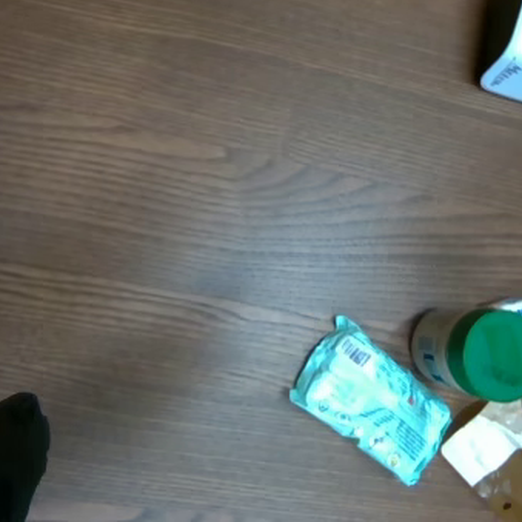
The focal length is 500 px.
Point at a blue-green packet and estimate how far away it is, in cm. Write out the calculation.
Location: (356, 390)
Edge pixels: (313, 354), (439, 446)
Apparent span = sqrt((439 - 313)**2 + (446 - 354)**2) = 156 px
Actual span ~ 12.1 cm
Distance from the camera = focal length * actual span / apparent span = 500 * 12.1 / 156 = 38.8 cm
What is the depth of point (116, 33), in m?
0.41
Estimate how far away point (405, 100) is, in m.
0.45
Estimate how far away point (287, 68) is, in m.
0.43
